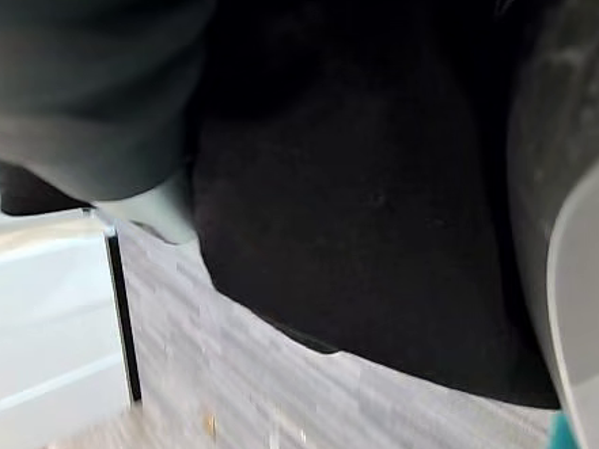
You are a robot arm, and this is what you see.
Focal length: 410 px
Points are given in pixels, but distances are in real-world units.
- straight-line distance the spot at column 595, row 338 to the spot at column 60, row 153: 0.137 m
- straight-line distance the spot at column 251, row 436 to the spot at column 492, row 448: 0.844 m
- straight-line distance the spot at column 186, row 350 to the spot at column 582, row 274: 1.739 m
- distance from camera to the spot at column 10, row 27: 0.080 m
- the spot at column 60, row 153 vs the spot at column 186, row 350 farther: the spot at column 186, row 350
- the spot at column 595, row 338 observed depth: 0.109 m
- lens-to-spot at column 251, row 436 distance: 1.416 m
